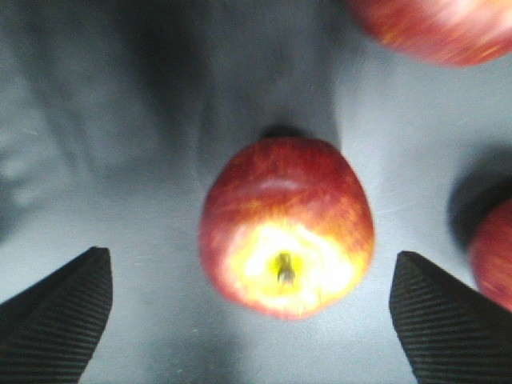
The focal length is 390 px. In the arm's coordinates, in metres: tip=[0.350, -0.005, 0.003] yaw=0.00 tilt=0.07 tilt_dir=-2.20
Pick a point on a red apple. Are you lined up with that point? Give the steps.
Red apple: at (286, 229)
Where the gripper would land: (263, 230)
Error right in the picture ≈ 0.008 m
Error up in the picture ≈ 0.001 m
Picture right, in the arm's axes = (cos(yaw), sin(yaw)) = (cos(0.00), sin(0.00)) = (1.000, 0.000)
Picture up, in the arm's axes = (-sin(yaw), cos(yaw)) = (0.000, 1.000)
Move = error right · picture right + error up · picture up = 0.008 · (1.000, 0.000) + 0.001 · (0.000, 1.000) = (0.008, 0.001) m
Goal = tip + move = (0.350, -0.005) + (0.008, 0.001) = (0.358, -0.004) m
Length of the move = √(0.008² + 0.001²) = 0.008 m
Lined up (within 0.02 m)? 0.008 < 0.02, so yes
